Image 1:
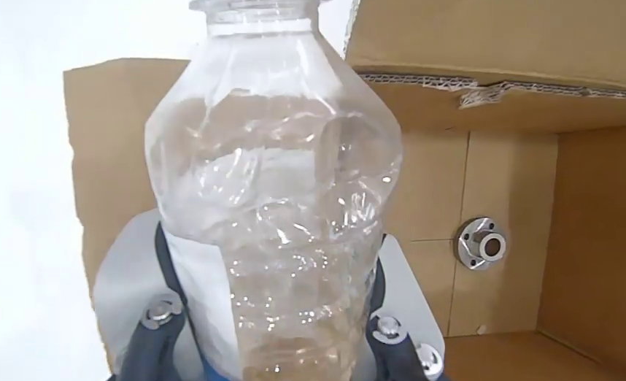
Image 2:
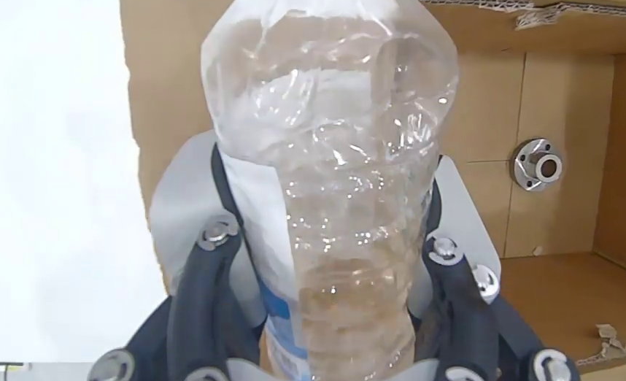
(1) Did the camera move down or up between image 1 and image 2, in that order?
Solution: down
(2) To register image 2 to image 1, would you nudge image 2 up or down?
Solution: down
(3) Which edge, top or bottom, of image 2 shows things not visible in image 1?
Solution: bottom
